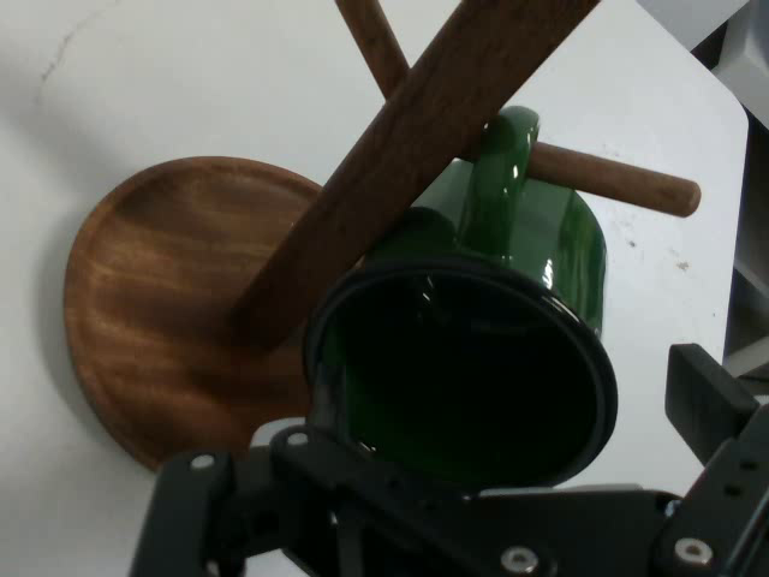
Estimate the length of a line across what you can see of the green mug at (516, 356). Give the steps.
Real size ~ 8.6 cm
Edge pixels: (388, 235), (606, 440)
Apparent size = sqrt((606 - 388)**2 + (440 - 235)**2) = 299 px
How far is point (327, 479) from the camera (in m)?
0.12
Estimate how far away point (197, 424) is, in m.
0.26
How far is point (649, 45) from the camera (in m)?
0.65
